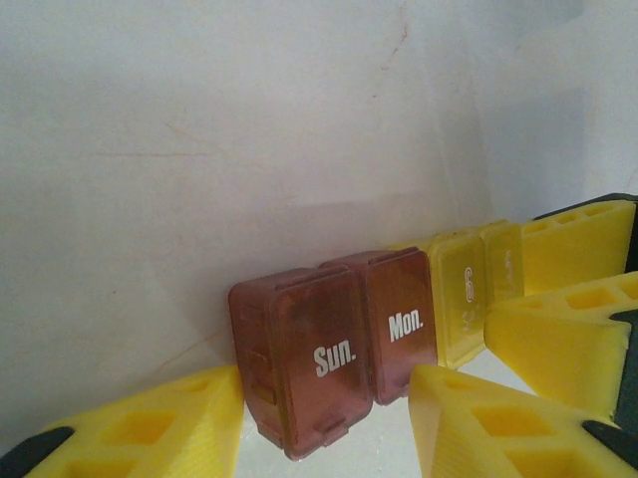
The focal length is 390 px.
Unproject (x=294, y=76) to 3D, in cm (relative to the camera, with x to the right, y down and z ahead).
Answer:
(-0.7, -4.7, 11.3)

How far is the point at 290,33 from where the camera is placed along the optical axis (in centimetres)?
11.1

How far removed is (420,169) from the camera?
5.90 inches

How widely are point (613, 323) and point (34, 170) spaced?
0.128 m

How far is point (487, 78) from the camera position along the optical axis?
183 millimetres

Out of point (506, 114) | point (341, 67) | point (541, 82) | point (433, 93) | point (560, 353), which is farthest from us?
point (541, 82)

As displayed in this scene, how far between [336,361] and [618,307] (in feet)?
0.235

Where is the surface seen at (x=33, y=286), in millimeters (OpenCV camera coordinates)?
(-55, 9, 74)

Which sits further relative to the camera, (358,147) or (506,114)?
(506,114)

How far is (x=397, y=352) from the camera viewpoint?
103 millimetres

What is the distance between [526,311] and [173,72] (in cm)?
11.0

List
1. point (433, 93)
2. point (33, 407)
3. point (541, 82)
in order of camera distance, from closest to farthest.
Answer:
1. point (33, 407)
2. point (433, 93)
3. point (541, 82)

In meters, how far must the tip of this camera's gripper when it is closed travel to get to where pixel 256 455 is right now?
0.032

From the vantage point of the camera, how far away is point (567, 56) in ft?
0.813

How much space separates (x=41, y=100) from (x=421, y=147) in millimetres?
120

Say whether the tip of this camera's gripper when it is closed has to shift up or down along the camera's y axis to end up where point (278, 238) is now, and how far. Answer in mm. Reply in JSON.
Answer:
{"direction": "up", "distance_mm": 35}

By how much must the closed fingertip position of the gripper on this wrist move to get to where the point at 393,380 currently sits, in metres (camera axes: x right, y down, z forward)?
(0.018, 0.002, 0.009)

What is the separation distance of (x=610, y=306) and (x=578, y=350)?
1.5 centimetres

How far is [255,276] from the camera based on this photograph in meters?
0.105

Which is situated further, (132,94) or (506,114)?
(506,114)

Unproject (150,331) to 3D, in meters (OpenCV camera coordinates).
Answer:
(-0.038, 0.021, 0.088)

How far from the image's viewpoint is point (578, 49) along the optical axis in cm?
26.1

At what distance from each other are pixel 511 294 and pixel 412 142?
0.067 meters

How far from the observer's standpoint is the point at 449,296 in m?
0.118

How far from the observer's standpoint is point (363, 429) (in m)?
0.131

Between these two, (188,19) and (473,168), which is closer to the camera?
(188,19)

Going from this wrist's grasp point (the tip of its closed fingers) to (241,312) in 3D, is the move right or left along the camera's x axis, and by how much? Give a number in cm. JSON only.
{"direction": "left", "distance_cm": 2.0}
